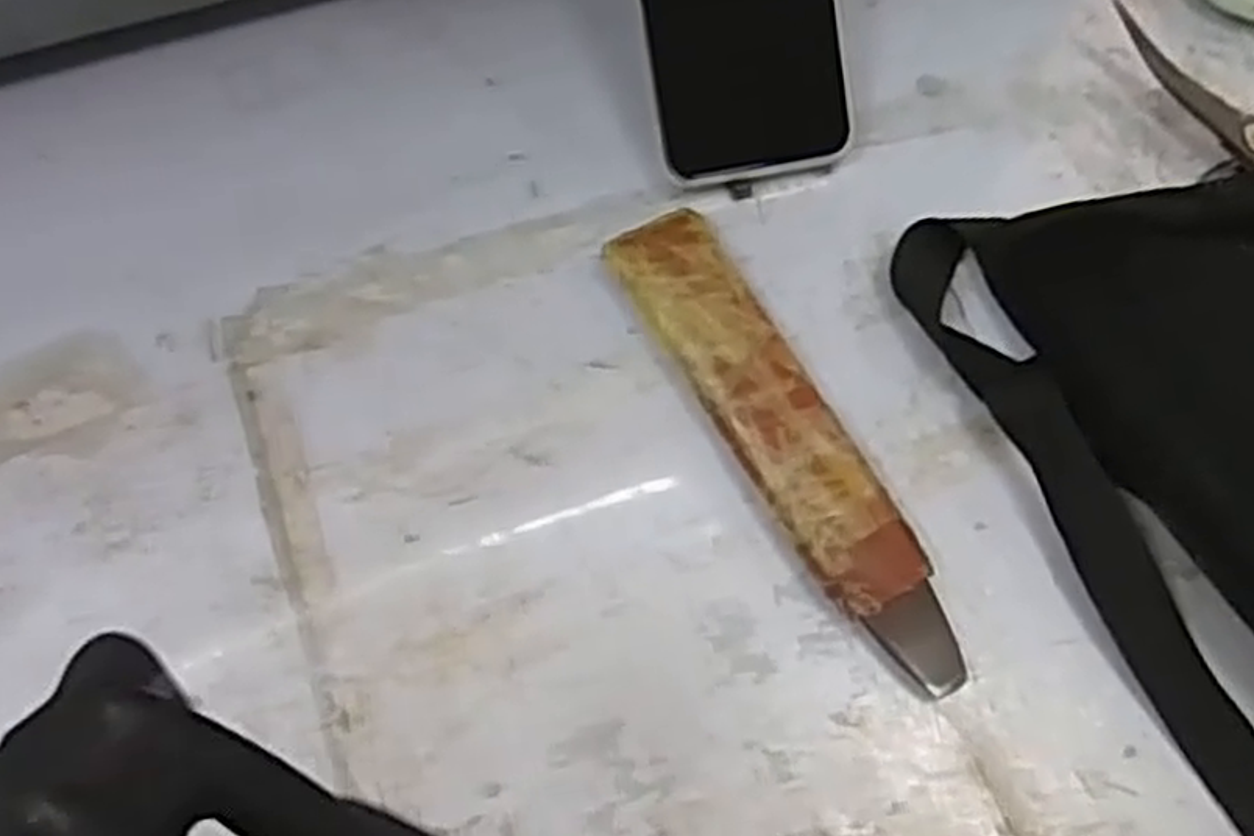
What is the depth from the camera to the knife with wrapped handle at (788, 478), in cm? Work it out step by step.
Edge pixels: (644, 224), (958, 691)
Actual size across the line of sight ~ 19.1 cm
Size in pixels = sqrt((958 - 644)**2 + (691 - 224)**2) = 563 px
Focal length ~ 1120 px
Distance = focal length * actual size / size in pixels = 1120 * 19.1 / 563 = 38.0 cm
